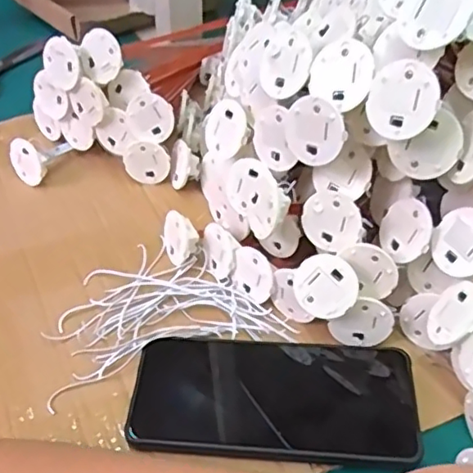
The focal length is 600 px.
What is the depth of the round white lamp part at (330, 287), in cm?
36.3
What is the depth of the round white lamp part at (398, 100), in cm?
31.5
